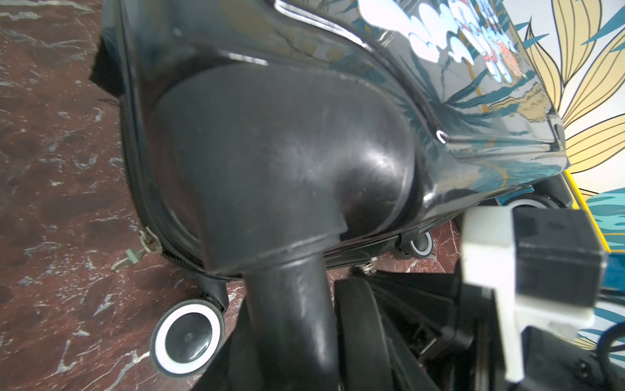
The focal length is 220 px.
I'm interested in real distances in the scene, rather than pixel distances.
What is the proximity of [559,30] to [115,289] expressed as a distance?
0.796m

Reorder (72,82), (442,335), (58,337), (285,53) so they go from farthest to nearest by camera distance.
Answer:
(72,82) > (58,337) > (442,335) > (285,53)

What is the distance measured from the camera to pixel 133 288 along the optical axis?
20.6 centimetres

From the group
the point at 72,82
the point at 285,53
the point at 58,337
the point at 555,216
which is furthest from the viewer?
the point at 72,82

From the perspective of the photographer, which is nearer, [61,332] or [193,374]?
[193,374]

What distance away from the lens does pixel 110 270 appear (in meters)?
0.201

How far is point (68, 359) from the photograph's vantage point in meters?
0.175

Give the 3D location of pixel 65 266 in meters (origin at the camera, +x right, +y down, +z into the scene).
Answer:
(-0.212, 0.058, 0.188)

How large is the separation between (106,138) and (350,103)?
0.279m

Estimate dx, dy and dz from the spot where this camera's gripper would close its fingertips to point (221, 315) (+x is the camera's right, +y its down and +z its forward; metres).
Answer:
(-0.081, 0.050, 0.099)

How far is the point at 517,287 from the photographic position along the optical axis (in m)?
0.100

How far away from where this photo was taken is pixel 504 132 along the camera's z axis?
138 millimetres

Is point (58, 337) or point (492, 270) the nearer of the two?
point (492, 270)

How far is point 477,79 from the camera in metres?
0.136

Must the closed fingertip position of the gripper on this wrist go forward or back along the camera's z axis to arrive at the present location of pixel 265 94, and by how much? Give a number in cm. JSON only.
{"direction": "back", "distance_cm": 4.1}

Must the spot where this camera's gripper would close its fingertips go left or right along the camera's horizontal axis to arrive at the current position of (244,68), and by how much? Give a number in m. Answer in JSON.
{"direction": "left", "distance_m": 0.017}

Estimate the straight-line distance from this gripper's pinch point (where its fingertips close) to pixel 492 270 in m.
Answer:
0.087

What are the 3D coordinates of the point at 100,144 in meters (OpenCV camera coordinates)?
(-0.216, -0.048, 0.223)

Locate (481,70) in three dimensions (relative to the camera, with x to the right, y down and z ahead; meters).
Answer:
(0.111, -0.076, 0.143)

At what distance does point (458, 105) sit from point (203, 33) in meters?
0.116

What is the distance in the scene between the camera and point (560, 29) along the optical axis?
0.424m

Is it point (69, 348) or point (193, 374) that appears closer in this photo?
point (193, 374)

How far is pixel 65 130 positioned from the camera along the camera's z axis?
0.213 metres

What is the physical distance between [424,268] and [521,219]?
0.354m

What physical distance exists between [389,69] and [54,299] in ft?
0.948

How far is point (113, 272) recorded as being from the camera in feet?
0.663

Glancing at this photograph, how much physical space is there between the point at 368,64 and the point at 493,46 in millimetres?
170
